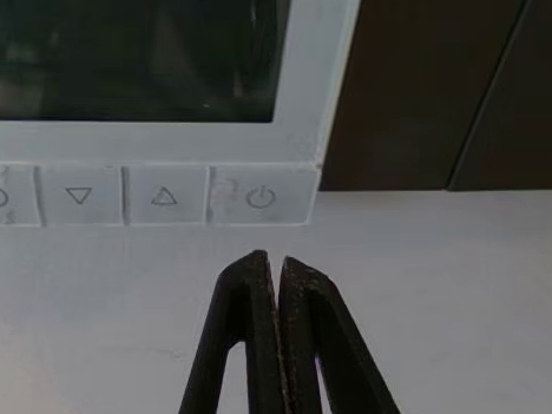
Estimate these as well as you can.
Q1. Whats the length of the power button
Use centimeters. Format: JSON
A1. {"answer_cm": 2.0}

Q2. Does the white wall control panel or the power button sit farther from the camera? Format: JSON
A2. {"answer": "power button"}

